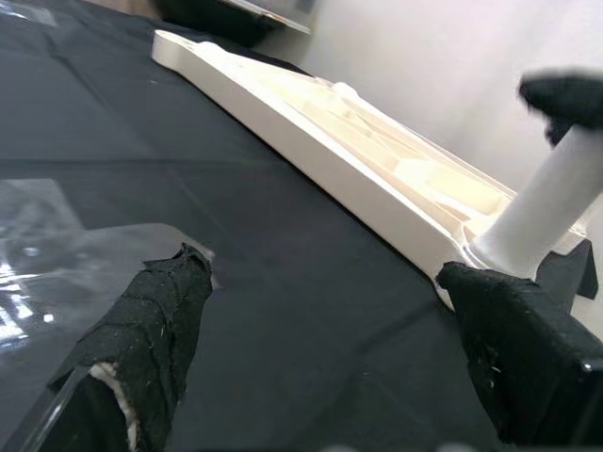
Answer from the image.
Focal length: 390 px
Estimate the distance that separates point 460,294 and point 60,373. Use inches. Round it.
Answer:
3 in.
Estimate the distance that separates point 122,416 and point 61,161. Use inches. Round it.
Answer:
7 in.
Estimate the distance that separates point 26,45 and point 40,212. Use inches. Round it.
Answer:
10 in.
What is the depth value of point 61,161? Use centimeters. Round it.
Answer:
20 cm.
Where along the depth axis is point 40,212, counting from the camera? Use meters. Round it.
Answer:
0.16 m.
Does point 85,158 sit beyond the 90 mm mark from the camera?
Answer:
Yes.
